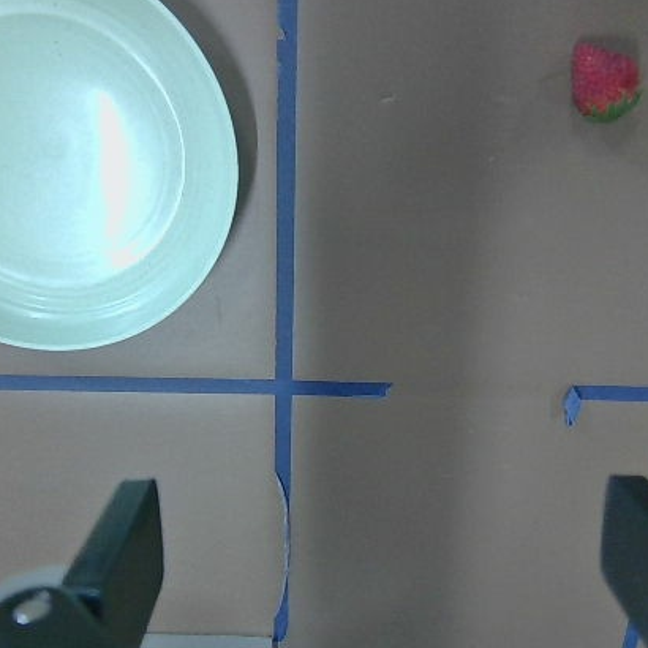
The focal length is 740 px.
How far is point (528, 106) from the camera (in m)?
0.374
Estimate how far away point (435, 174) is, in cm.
38.7
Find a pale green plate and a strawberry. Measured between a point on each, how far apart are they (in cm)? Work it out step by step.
Pale green plate: pixel (32, 133), depth ~ 37.3 cm
Strawberry: pixel (604, 75), depth ~ 34.6 cm
Difference across the image ~ 28.0 cm
Depth difference = 37.3 - 34.6 = 2.7 cm
Straight-line distance = sqrt(difference across the image**2 + depth difference**2) = sqrt(28.0**2 + 2.7**2) = 28.1 cm
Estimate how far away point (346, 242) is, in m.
0.400
